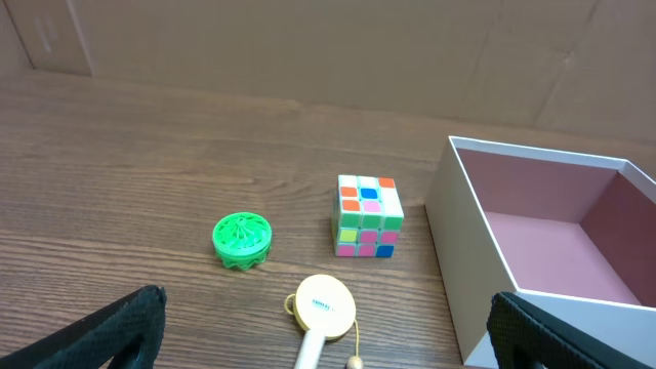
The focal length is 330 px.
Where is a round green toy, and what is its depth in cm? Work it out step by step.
Position in the image: (242, 231)
Opposite edges: (213, 241), (271, 241)
Apparent size = 271 - 213 = 58 px
True size: about 4.9 cm
Depth = focal length * true size / apparent size = 330 * 4.9 / 58 = 27.9 cm
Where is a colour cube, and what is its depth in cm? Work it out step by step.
Position in the image: (367, 211)
Opposite edges: (367, 176), (367, 256)
Apparent size = 256 - 176 = 80 px
True size: about 7.7 cm
Depth = focal length * true size / apparent size = 330 * 7.7 / 80 = 31.8 cm
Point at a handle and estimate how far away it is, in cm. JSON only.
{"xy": [315, 338], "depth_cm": 23.5}
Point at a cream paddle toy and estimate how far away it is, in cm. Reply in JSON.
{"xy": [324, 302], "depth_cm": 25.8}
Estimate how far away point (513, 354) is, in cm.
8.4
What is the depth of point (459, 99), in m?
0.583
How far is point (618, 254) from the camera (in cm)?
33.7
